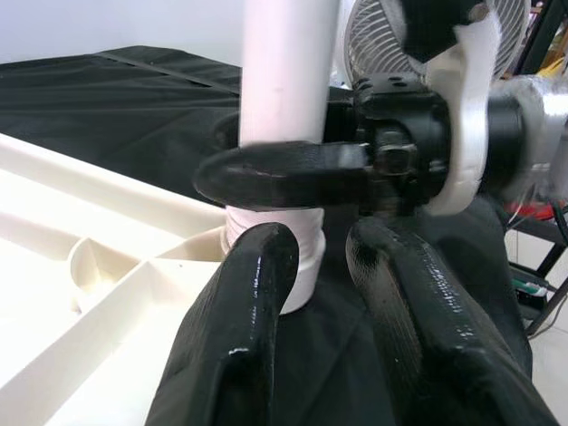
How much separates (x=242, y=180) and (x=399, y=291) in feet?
0.246

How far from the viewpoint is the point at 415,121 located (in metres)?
0.130

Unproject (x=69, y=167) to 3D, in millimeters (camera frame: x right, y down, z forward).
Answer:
(-138, -29, 233)

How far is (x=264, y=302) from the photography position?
0.212 ft

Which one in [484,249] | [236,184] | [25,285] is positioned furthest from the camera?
[484,249]

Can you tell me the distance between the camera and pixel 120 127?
34.5 cm

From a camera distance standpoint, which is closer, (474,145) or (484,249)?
(474,145)

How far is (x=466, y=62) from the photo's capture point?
123 millimetres

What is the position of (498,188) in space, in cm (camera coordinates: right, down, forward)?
(8.9, -1.0, 14.9)

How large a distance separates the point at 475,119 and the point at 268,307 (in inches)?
4.23

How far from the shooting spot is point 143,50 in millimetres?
599

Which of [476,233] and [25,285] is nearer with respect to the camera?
[25,285]

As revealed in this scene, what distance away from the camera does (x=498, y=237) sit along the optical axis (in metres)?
0.277

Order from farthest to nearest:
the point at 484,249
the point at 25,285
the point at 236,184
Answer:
the point at 484,249, the point at 25,285, the point at 236,184

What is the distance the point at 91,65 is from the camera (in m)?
0.498

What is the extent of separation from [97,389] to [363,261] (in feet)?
0.395

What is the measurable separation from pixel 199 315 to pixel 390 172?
0.090 m

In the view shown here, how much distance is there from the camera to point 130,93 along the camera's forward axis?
0.430m

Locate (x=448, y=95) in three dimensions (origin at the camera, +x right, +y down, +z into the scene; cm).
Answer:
(6.0, -4.3, 13.1)

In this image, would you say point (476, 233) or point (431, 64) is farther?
point (476, 233)

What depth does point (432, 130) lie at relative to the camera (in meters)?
0.130

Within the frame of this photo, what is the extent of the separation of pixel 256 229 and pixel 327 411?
10.3 cm

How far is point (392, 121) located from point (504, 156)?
1.93 inches
